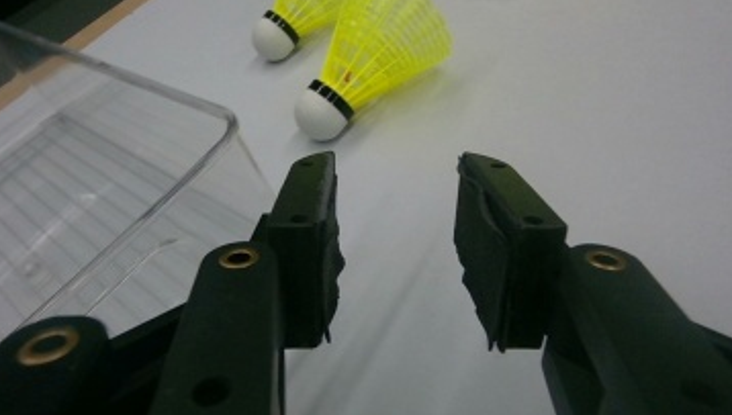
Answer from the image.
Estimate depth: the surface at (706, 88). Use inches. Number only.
7.7
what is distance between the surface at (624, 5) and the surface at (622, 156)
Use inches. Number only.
4.6
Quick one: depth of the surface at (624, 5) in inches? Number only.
9.6
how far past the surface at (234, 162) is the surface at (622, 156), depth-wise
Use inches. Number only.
2.2
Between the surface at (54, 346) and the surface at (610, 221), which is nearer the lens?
surface at (54, 346)
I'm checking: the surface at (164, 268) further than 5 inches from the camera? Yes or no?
yes
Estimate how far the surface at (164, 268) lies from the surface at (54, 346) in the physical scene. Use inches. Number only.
5.8
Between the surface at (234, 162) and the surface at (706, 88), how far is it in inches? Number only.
8.1
